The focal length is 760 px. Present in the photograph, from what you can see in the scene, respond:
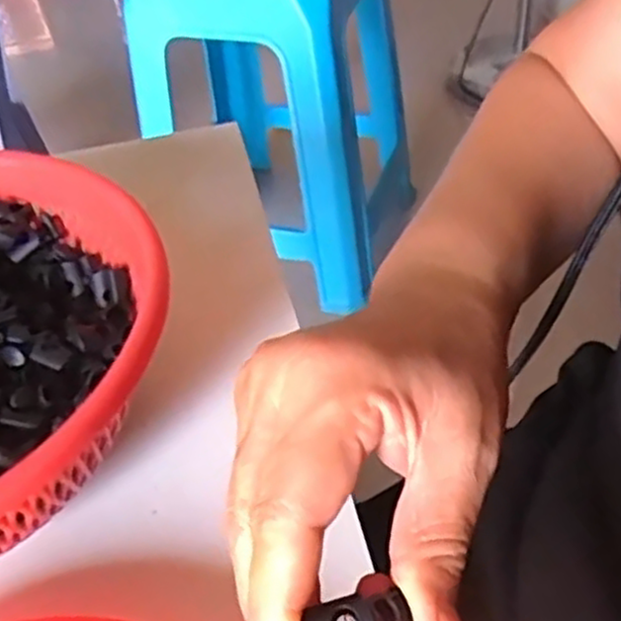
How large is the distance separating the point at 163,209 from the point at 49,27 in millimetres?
2278

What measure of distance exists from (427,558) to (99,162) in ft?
1.559

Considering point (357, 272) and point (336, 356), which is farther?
point (357, 272)

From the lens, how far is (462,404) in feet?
0.667

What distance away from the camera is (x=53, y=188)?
1.373ft

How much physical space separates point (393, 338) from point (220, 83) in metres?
1.139

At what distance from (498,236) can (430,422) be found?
0.095 meters

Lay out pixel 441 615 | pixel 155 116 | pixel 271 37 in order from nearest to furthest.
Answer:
pixel 441 615
pixel 271 37
pixel 155 116

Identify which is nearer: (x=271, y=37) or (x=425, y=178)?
(x=271, y=37)

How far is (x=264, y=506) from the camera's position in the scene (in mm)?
184

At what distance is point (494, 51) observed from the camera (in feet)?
5.324

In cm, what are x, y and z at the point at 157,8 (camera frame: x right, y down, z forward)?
(-18.9, -37.6, 98.8)

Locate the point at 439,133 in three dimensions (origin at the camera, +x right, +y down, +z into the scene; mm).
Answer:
(300, -409, 1768)

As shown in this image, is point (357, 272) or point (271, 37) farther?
point (357, 272)

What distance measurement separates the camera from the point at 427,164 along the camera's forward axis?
171.5 cm

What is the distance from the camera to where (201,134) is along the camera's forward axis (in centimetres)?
61.3

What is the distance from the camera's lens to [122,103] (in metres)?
1.763

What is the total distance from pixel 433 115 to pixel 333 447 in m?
1.674

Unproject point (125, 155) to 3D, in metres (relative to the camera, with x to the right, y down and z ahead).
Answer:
(-0.140, -0.117, 0.593)

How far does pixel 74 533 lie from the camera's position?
1.147ft

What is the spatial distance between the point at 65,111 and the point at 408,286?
1.586 m

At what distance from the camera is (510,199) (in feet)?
0.961

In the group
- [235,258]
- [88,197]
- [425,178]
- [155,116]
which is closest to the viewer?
[88,197]
